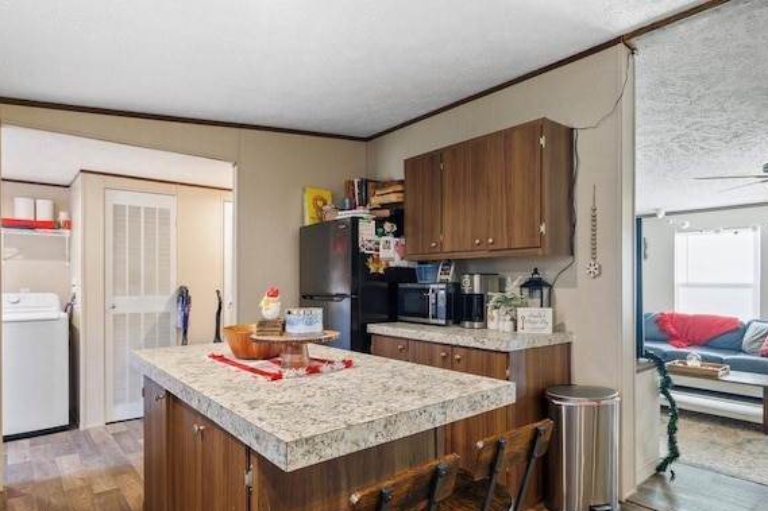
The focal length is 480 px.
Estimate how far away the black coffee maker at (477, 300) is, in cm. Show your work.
Opposite edges: (475, 273), (475, 327)
True size ≈ 35.6 cm
Size in the image = 327 − 273 = 54 px
Depth = focal length × true size / size in the image = 480 × 35.6 / 54 = 316.4 cm
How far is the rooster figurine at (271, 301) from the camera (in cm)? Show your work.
Opposite edges: (270, 286), (274, 319)
True size ≈ 13.0 cm
Size in the image = √((274 − 270)² + (319 − 286)²) = 33 px
Depth = focal length × true size / size in the image = 480 × 13.0 / 33 = 189.1 cm
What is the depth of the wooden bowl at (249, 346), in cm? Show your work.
Opposite edges: (229, 348), (281, 345)
True size ≈ 21.3 cm
Size in the image = √((281 − 229)² + (348 − 345)²) = 52 px
Depth = focal length × true size / size in the image = 480 × 21.3 / 52 = 196.6 cm
